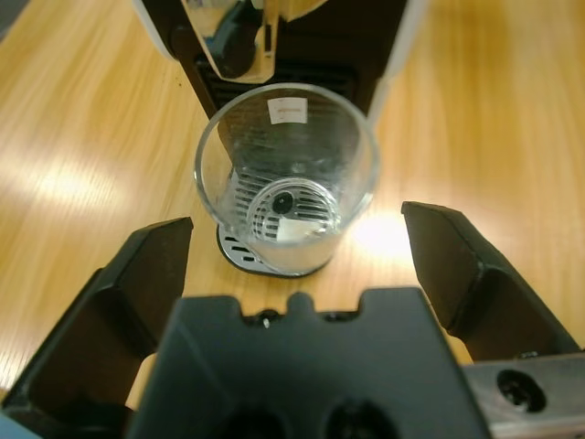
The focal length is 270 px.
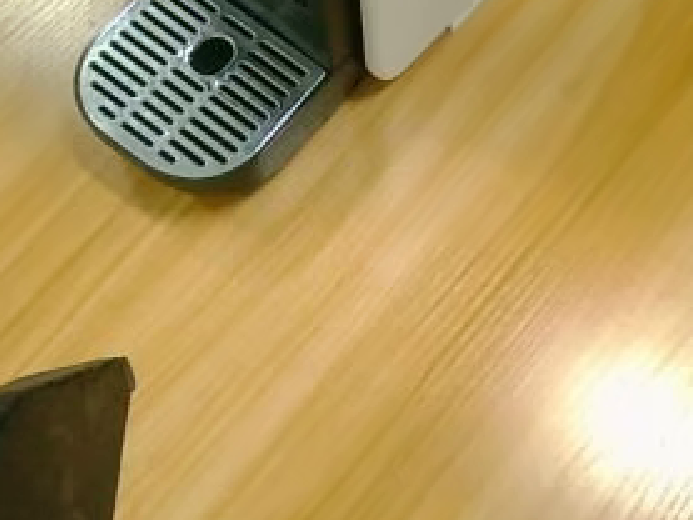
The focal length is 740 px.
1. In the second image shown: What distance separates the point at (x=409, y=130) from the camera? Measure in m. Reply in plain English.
Relative to the camera, the point at (x=409, y=130) sits at a depth of 0.332 metres.
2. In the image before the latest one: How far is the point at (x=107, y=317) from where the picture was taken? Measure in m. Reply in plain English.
Measured from the camera, the point at (x=107, y=317) is 0.069 metres away.
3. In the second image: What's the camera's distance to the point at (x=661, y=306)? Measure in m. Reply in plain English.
Relative to the camera, the point at (x=661, y=306) sits at a depth of 0.293 metres.
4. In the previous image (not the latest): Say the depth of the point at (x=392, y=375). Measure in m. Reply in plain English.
Looking through the camera, the point at (x=392, y=375) is about 0.041 metres away.
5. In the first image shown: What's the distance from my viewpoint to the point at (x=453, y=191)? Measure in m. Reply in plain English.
The distance between the lens and the point at (x=453, y=191) is 0.216 metres.
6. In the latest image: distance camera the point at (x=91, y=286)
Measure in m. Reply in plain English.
The depth of the point at (x=91, y=286) is 0.312 metres.
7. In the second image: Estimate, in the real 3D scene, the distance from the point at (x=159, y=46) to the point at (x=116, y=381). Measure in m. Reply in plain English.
The real-world distance between the point at (x=159, y=46) and the point at (x=116, y=381) is approximately 0.234 metres.
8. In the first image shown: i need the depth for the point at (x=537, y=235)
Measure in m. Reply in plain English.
The depth of the point at (x=537, y=235) is 0.203 metres.
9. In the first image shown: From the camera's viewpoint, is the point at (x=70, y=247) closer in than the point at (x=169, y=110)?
yes
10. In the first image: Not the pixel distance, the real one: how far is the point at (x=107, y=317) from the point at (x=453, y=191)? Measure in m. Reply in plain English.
The point at (x=107, y=317) and the point at (x=453, y=191) are 0.234 metres apart.
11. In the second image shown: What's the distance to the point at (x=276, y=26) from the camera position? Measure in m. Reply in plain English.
The depth at the point at (x=276, y=26) is 0.321 metres.
